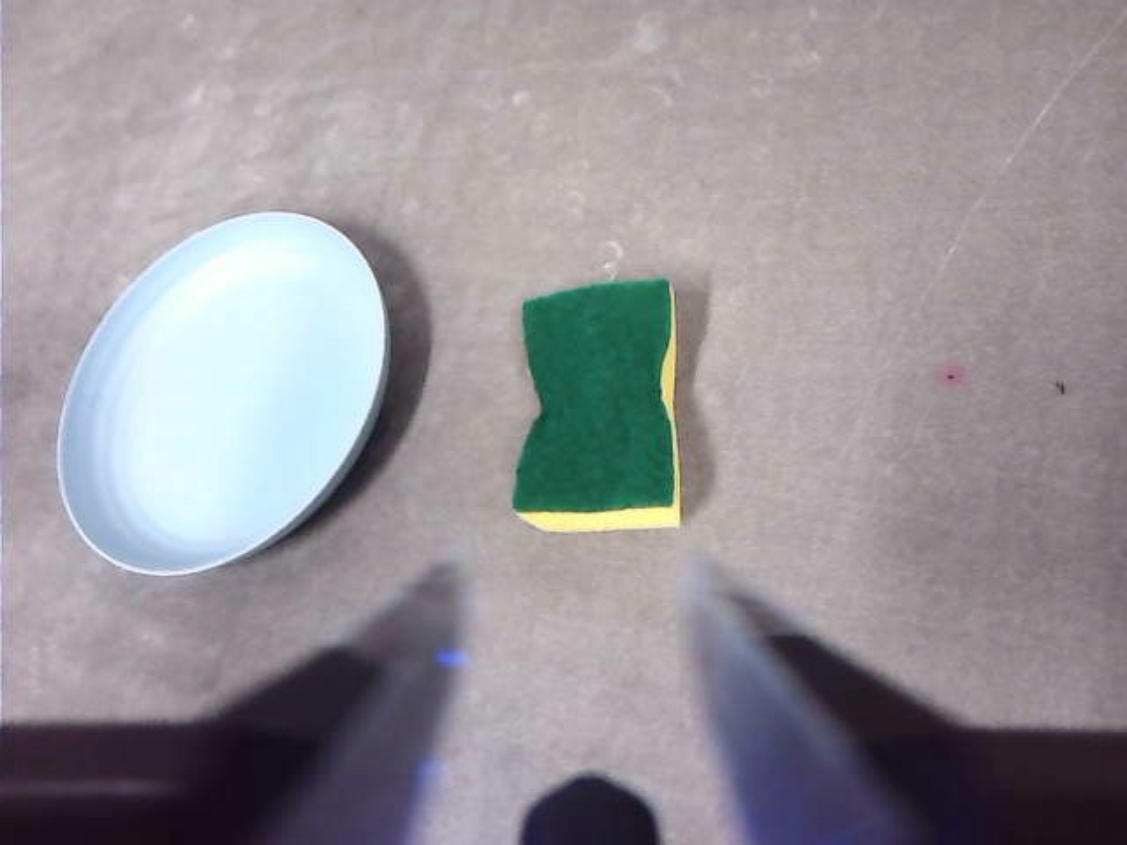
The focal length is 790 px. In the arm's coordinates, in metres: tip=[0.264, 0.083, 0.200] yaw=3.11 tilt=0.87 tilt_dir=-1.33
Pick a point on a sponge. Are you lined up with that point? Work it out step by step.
Sponge: pixel (599, 405)
Spot straight below the gripper: (728, 705)
Error right in the image: about -0.038 m
Error up in the image: about 0.111 m
Image right, in the arm's axes = (cos(yaw), sin(yaw)) = (cos(3.11), sin(3.11)) = (-1.000, 0.032)
Image up, in the arm's axes = (-sin(yaw), cos(yaw)) = (-0.032, -1.000)
Move = error right * image right + error up * image up = -0.038 * (-1.000, 0.032) + 0.111 * (-0.032, -1.000) = (0.034, -0.112) m
Goal = tip + move = (0.264, 0.083) + (0.034, -0.112) = (0.298, -0.029) m
Length of the move = sqrt(0.034^2 + (-0.112)^2) = 0.117 m
Lined up (within 0.02 m)? 0.117 >= 0.02, so no
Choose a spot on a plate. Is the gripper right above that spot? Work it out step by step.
Plate: pixel (226, 391)
Spot straight below the gripper: (728, 705)
Error right in the image: about -0.255 m
Error up in the image: about 0.167 m
Image right, in the arm's axes = (cos(yaw), sin(yaw)) = (cos(3.11), sin(3.11)) = (-1.000, 0.032)
Image up, in the arm's axes = (-sin(yaw), cos(yaw)) = (-0.032, -1.000)
Move = error right * image right + error up * image up = -0.255 * (-1.000, 0.032) + 0.167 * (-0.032, -1.000) = (0.250, -0.175) m
Goal = tip + move = (0.264, 0.083) + (0.250, -0.175) = (0.514, -0.092) m
Length of the move = sqrt(0.250^2 + (-0.175)^2) = 0.305 m
Lined up (within 0.02 m)? 0.305 >= 0.02, so no
